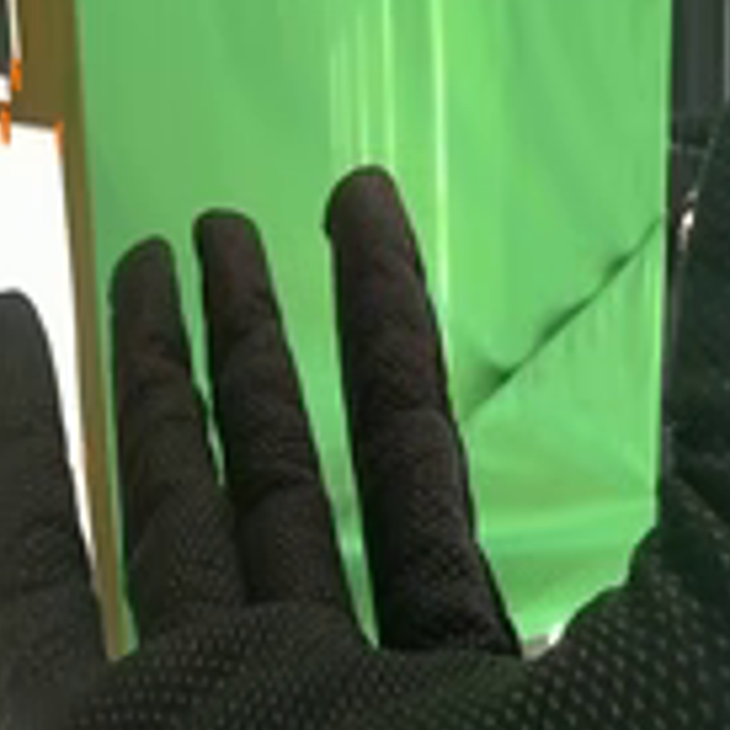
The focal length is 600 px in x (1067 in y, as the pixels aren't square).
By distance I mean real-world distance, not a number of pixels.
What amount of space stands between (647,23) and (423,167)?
0.46 metres

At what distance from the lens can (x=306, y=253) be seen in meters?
1.20

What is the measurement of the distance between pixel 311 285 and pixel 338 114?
0.20 metres

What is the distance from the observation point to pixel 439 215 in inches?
47.78

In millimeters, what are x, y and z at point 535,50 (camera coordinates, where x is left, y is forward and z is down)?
(-324, 1202, -344)

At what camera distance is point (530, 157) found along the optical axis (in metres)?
1.25

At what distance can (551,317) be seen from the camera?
1313mm

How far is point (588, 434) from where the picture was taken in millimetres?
1391

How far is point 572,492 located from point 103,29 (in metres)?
1.12

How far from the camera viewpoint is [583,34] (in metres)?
1.22

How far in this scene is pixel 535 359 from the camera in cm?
135.0

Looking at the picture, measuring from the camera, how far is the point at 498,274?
1256 mm

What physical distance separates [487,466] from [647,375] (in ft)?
1.16

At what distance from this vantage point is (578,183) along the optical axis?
49.76 inches

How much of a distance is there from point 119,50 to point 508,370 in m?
0.87

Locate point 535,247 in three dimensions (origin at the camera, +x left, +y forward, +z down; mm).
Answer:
(-341, 1281, -137)

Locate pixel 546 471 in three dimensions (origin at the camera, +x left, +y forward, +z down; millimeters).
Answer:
(-389, 1396, 129)
